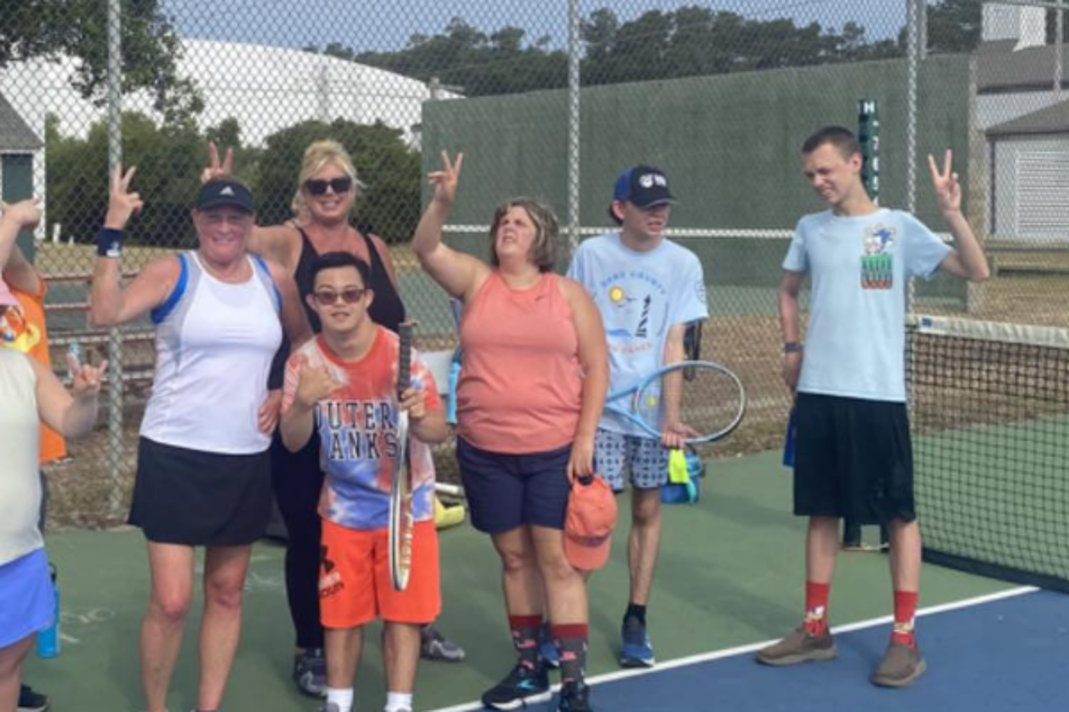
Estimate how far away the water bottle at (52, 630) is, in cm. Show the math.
Edge pixels: (53, 565), (47, 659)
Physical span ~ 30.9 cm
Span in pixels = sqrt((53 - 47)**2 + (659 - 565)**2) = 94 px
Focal length ~ 1600 px
Depth = focal length * physical span / span in pixels = 1600 * 30.9 / 94 = 526.0 cm
